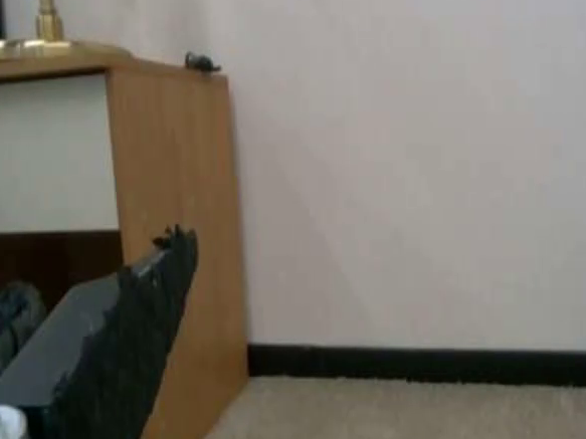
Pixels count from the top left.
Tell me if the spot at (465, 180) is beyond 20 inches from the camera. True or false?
true
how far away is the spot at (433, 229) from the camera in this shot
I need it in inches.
33.4 inches
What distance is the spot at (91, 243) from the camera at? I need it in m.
1.061 meters
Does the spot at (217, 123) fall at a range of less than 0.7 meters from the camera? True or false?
false
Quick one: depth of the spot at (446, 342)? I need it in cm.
85.7 centimeters
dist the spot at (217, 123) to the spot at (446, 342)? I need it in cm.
50.6 centimeters
